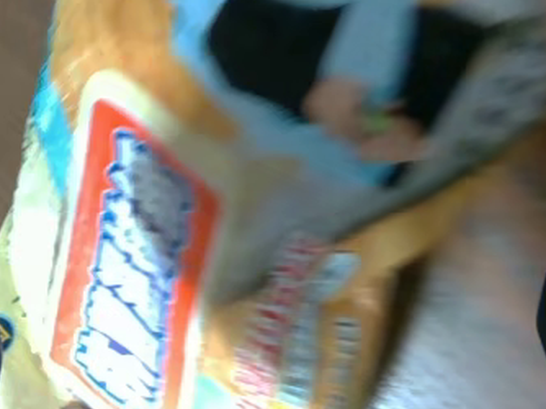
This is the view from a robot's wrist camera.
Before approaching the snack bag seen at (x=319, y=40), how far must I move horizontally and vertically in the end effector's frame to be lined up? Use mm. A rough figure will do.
right: 11; up: 49
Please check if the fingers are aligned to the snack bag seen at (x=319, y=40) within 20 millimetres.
Nope
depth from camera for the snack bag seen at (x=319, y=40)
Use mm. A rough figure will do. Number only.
90
